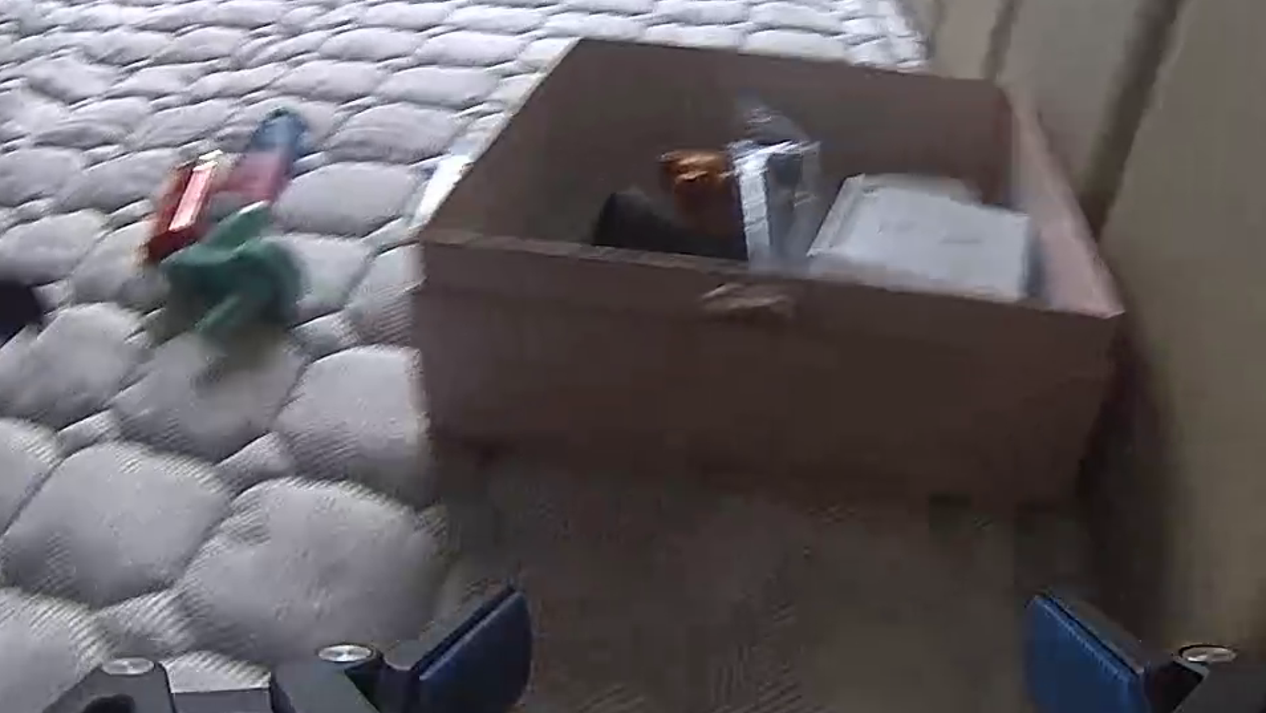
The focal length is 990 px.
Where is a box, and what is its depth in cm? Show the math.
Location: (556, 343)
Endpoints: (421, 229), (1117, 303)
Size in the image = √((1117 - 421)² + (303 - 229)²) = 700 px
Actual size ≈ 19.9 cm
Distance from the camera = focal length · actual size / size in the image = 990 · 19.9 / 700 = 28.1 cm
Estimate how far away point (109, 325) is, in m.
0.321
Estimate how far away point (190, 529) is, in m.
0.246
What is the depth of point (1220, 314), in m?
0.231
